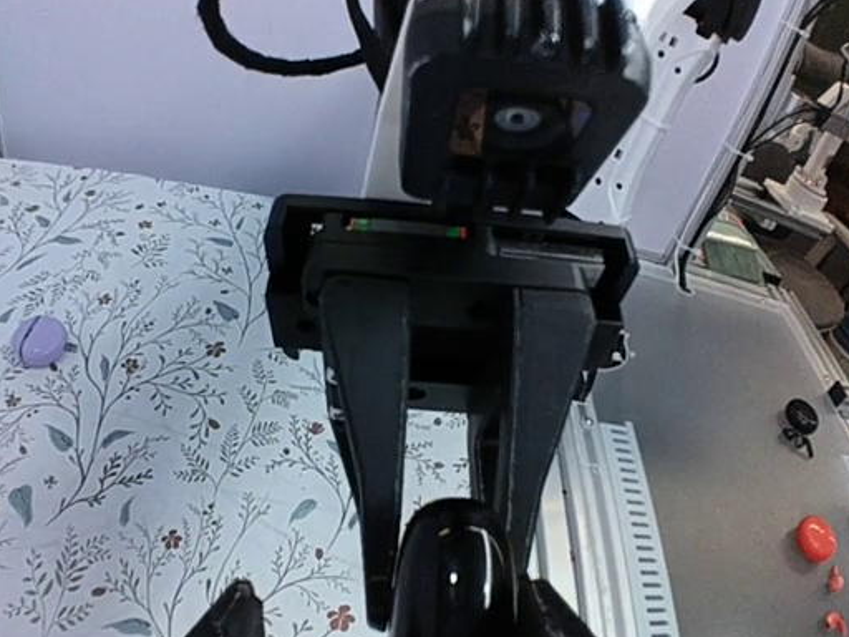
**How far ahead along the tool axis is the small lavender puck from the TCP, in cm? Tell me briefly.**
About 30.6 cm.

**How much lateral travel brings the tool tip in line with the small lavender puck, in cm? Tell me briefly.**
Estimate: 29.5 cm to the left.

